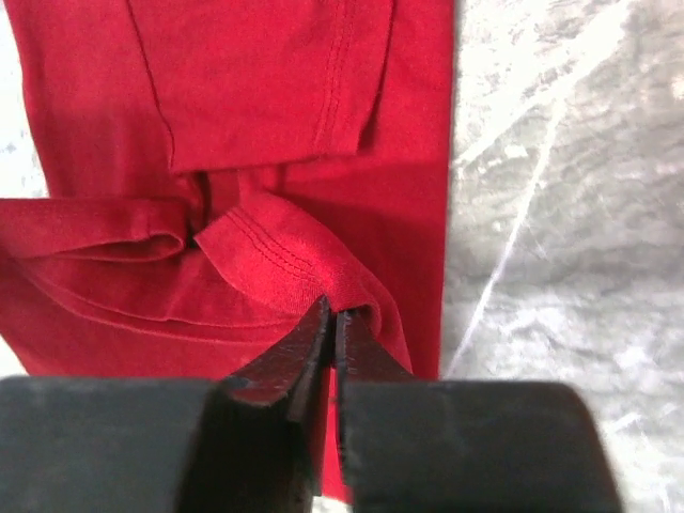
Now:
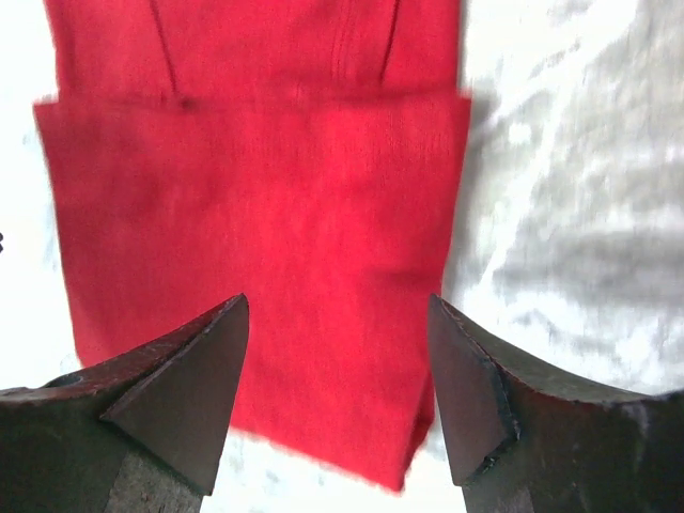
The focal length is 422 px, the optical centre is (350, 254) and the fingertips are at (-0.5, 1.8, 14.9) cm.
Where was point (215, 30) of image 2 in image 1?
[201, 51]
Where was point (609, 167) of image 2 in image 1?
[603, 186]
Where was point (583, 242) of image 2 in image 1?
[580, 257]
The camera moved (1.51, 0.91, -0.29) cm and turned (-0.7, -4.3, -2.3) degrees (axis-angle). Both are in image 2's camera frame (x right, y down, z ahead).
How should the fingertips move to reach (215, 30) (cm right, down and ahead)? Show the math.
Same point in image 1: (201, 51)
Lens distortion: small
With the camera's turn undone = (201, 51) rotated by (0.7, 4.3, 2.3) degrees = (243, 44)
Shift in x = 243 − 215 = 28 px
Pixels from centre = 243 − 350 = -107 px
Depth = (focal length × move right − pixels from centre × move ahead) / shift = (422 × 1.51 − (-107) × (-0.29)) / 28 = (637.22 − 31.03) / 28 = 606.19 / 28 = 21.6 cm
Right of the camera ≈ -7.0 cm
Down from the camera ≈ -11.6 cm
From the fingertips = (right, down, depth) − fingertips = (-7.0, -11.6, 21.6) − (-0.5, 1.8, 14.9) = (-6.5, -13.4, 6.7) cm
Between the fingers? no
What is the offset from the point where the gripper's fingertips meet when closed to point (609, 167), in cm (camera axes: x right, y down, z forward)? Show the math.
Same point in image 1: (603, 186)
Lens distortion: small
With the camera's turn undone = (603, 186) rotated by (0.7, 4.3, 2.3) degrees = (652, 189)
Shift in x = 652 − 609 = 43 px
Pixels from centre = 652 − 350 = 302 px
Depth = (focal length × move right − pixels from centre × move ahead) / shift = (422 × 1.51 − 302 × (-0.29)) / 43 = (637.22 − (-87.58)) / 43 = 724.8 / 43 = 16.9 cm
Right of the camera = (x − centre x) × depth / focal length = (609 − 350) × 16.9 / 422 = 10.4 cm
Down from the camera = (y − centre y) × depth / focal length = (167 − 254) × 16.9 / 422 = -3.5 cm
From the fingertips = (right, down, depth) − fingertips = (10.4, -3.5, 16.9) − (-0.5, 1.8, 14.9) = (10.9, -5.3, 2.0) cm
Between the fingers? no
